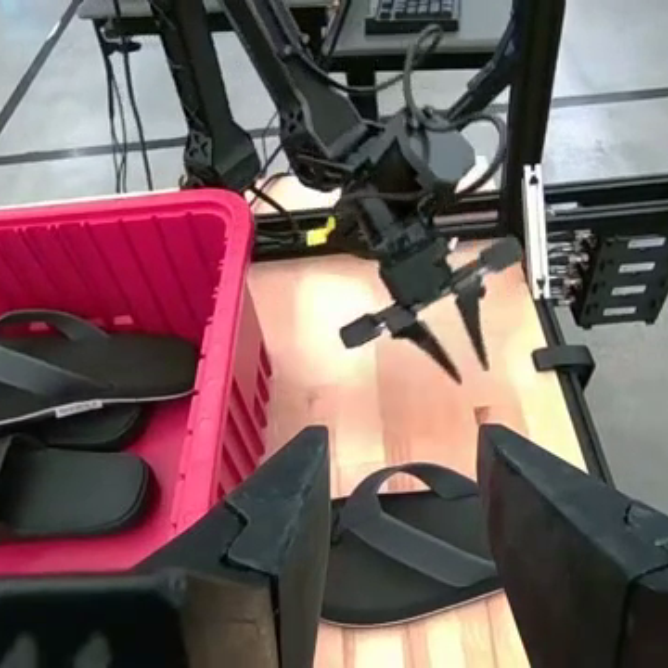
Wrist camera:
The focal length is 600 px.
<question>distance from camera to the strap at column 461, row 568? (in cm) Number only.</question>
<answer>47.8</answer>
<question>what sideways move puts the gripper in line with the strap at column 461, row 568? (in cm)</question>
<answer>7.9 to the right</answer>
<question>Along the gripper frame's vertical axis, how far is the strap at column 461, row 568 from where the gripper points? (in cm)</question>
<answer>28.0 down</answer>
